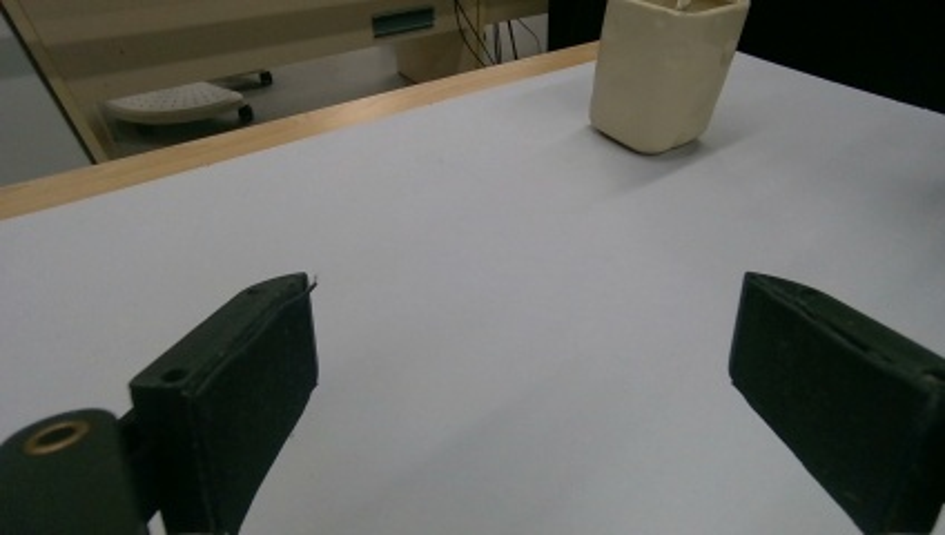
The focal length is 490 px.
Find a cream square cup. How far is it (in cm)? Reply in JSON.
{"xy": [667, 45], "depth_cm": 33.0}
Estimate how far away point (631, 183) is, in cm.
36.0
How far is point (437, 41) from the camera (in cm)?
178.6
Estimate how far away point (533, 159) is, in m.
0.385
